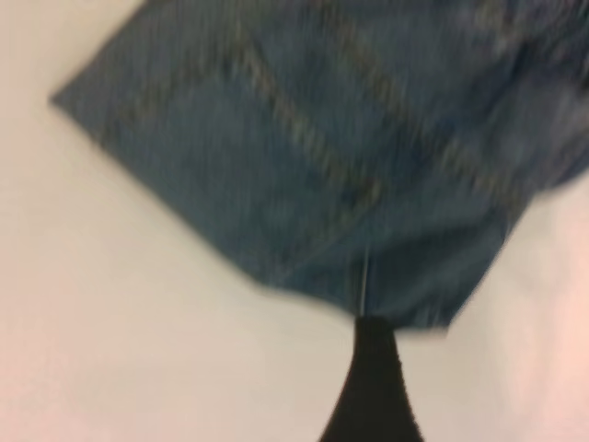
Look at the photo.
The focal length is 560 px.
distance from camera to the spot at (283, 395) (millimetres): 334
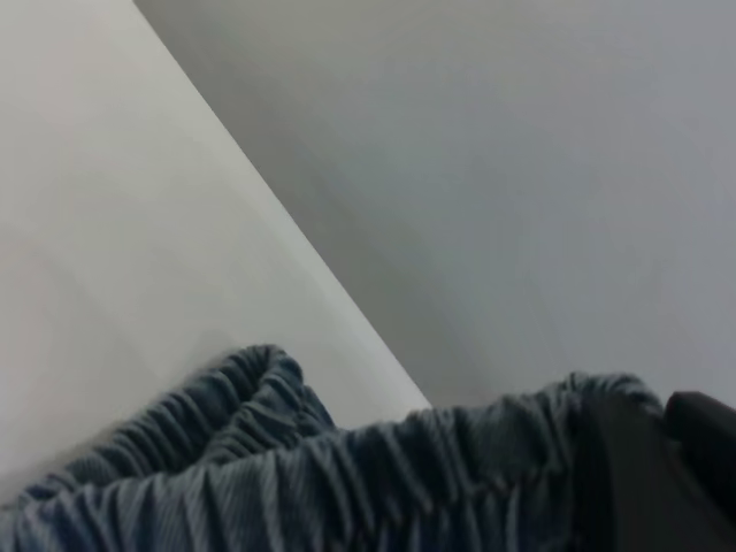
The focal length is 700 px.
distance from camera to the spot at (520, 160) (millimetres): 352
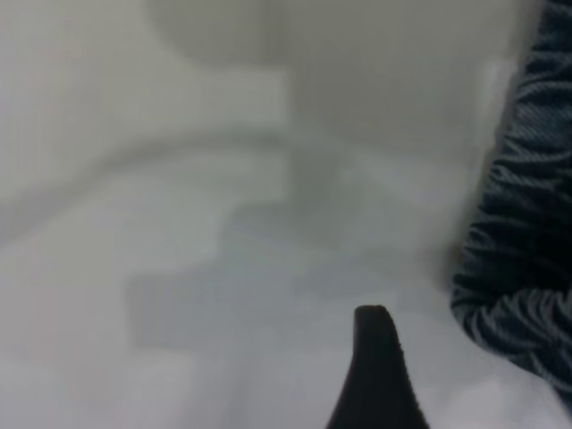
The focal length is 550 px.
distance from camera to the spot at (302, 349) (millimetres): 159
